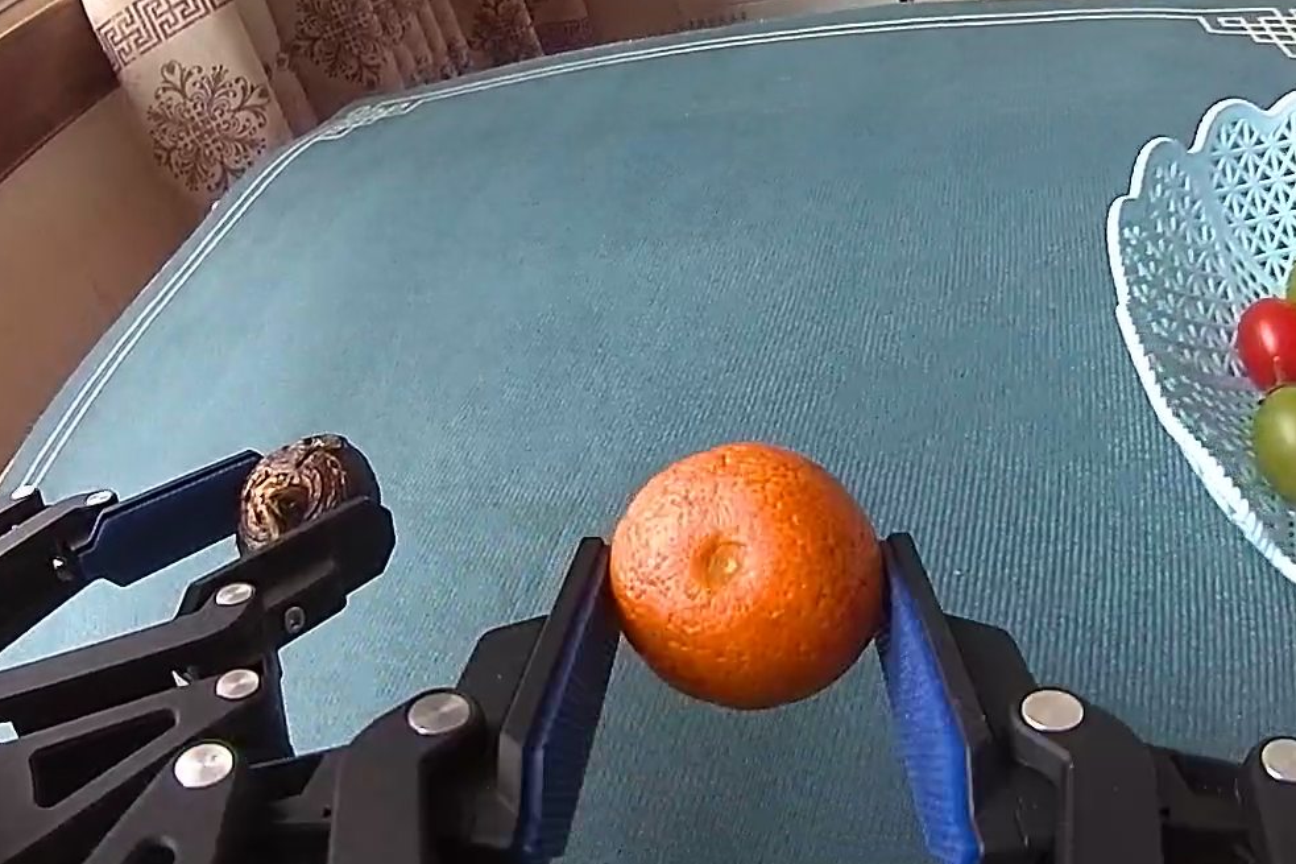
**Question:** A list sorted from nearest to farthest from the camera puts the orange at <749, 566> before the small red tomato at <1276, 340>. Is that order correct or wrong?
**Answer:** Correct

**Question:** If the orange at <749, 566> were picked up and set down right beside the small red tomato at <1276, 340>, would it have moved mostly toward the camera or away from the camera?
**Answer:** Away from the camera

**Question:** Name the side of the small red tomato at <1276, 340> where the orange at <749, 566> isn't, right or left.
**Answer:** Right

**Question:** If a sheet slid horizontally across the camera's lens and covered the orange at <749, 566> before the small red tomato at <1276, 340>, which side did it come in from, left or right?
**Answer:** Left

